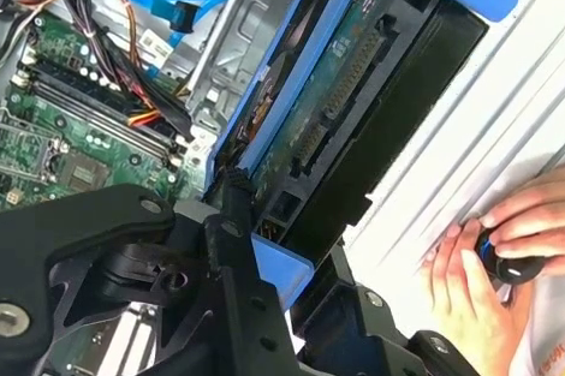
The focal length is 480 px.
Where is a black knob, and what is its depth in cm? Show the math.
Pixel: (512, 272)
Endpoints: (476, 245), (534, 277)
Span in pixels = √((534 - 476)² + (277 - 245)²) = 66 px
Actual span ≈ 6.0 cm
Depth = focal length · actual span / span in pixels = 480 · 6.0 / 66 = 43.6 cm
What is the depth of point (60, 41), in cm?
40.4
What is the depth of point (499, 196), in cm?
47.7
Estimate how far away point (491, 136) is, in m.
0.449
